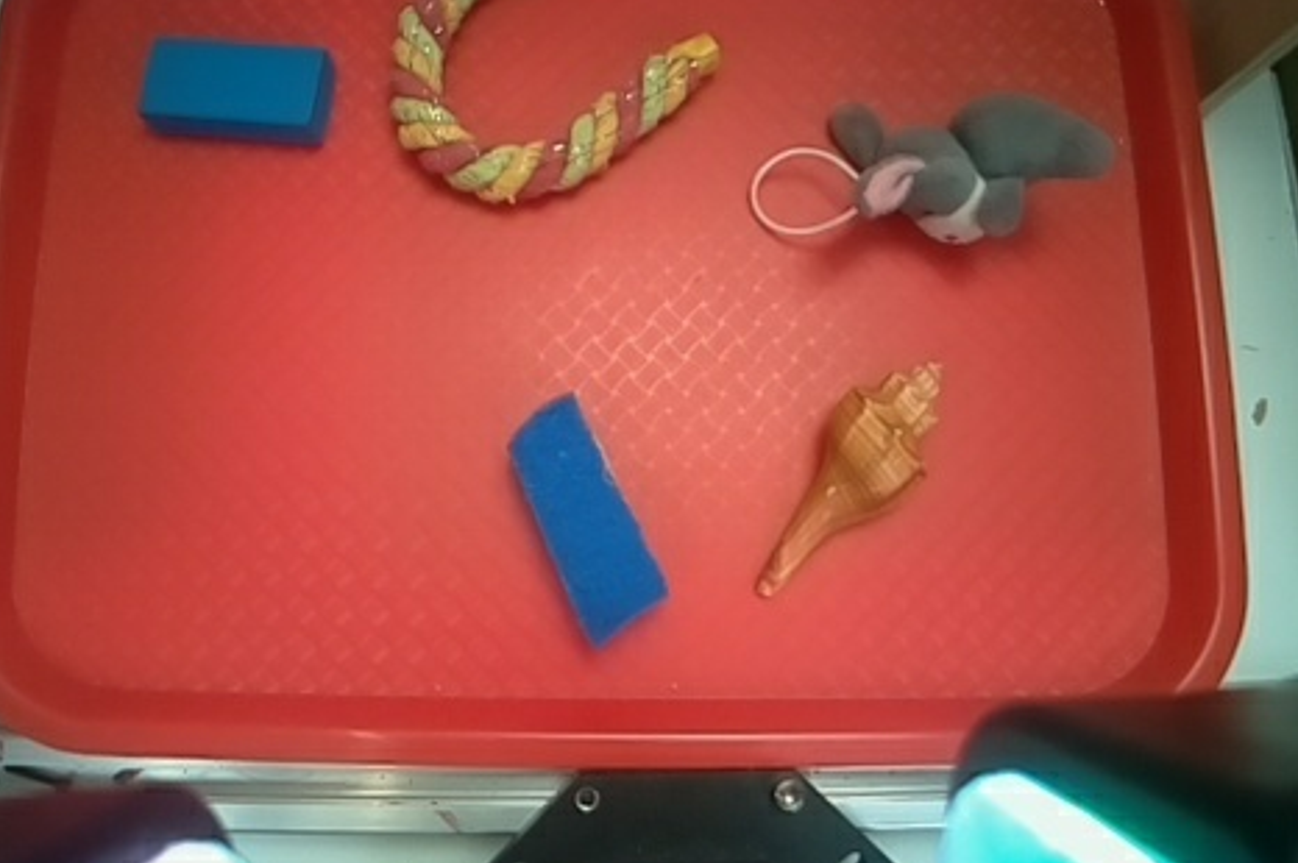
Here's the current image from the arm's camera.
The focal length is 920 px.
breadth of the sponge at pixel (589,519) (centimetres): 3
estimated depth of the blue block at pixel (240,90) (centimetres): 29
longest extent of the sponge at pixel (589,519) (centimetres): 7
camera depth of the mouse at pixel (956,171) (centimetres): 26
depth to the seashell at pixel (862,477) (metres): 0.27
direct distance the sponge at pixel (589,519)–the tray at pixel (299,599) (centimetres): 10
